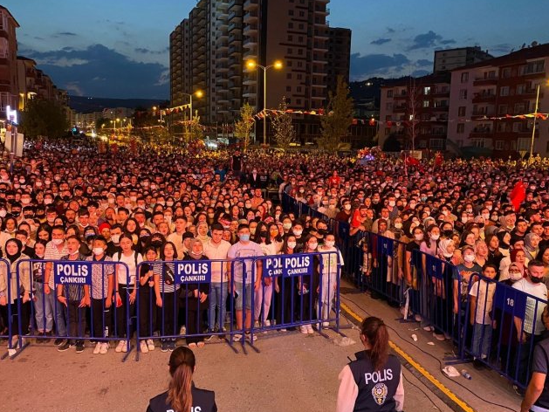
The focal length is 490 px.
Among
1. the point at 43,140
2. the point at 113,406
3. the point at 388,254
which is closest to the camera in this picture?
the point at 113,406

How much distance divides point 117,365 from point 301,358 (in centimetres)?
259

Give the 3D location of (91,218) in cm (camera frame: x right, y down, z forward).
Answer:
(-407, 28, 1072)

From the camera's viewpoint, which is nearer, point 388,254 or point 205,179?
point 388,254

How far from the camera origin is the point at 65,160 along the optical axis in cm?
3105

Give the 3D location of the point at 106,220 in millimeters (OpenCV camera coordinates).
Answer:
(-3773, 323, 10825)

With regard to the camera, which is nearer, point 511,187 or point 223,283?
point 223,283

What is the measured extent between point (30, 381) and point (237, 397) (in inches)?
106

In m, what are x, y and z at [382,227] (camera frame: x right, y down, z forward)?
(2.39, 0.47, 10.80)

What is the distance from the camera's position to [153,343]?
7.33m

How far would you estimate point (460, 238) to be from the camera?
9.56m

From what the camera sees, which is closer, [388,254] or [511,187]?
[388,254]

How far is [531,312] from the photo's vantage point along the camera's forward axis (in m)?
6.07

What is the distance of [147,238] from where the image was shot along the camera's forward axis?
27.2 feet

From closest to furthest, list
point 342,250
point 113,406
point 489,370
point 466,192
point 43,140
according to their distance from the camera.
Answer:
point 113,406
point 489,370
point 342,250
point 466,192
point 43,140

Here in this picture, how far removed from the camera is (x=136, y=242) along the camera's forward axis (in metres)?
8.66

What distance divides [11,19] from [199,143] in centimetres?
3116

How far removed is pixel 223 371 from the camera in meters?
6.55

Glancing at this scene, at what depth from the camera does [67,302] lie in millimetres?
7114

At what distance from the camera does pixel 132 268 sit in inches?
281

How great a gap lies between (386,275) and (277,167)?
22195 millimetres

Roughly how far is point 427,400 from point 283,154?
40005mm

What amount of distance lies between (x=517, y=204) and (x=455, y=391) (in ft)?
36.4
